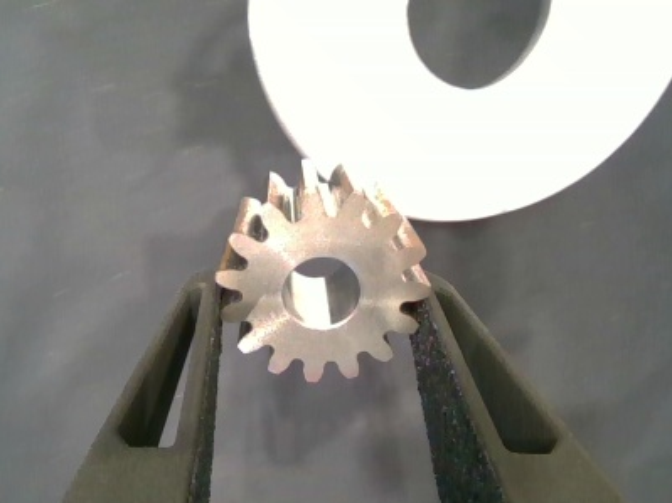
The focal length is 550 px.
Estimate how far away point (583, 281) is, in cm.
21.8
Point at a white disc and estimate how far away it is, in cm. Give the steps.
Location: (470, 101)
Edge pixels: (273, 111), (649, 111)
Size in pixels = 649 − 273 = 376 px
Actual size ≈ 12.6 cm
Depth = focal length × actual size / size in pixels = 550 × 12.6 / 376 = 18.4 cm
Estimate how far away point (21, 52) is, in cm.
18.1
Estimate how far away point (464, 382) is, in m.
0.09
